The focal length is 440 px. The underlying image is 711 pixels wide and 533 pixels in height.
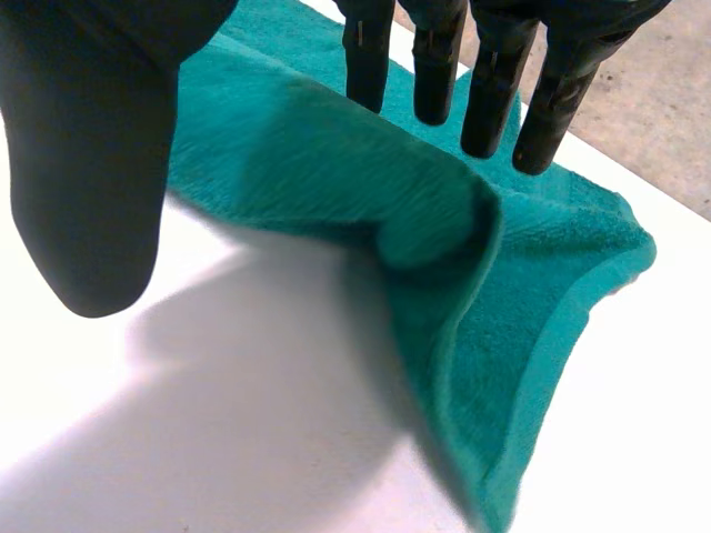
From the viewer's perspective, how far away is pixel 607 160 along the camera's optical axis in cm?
56.3

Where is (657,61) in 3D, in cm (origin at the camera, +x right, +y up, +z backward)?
(36.7, 24.2, -52.0)

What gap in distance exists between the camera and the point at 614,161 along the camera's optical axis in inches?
22.55

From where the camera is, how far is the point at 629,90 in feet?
1.788

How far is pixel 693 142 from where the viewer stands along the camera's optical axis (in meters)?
0.529

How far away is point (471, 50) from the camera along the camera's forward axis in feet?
2.073

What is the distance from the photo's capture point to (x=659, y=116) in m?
0.538

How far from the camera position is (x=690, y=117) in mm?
522

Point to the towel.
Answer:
(334, 167)

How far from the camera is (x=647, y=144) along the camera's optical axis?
1.821 ft

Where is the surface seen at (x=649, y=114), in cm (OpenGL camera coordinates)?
(37.3, 18.5, -54.3)
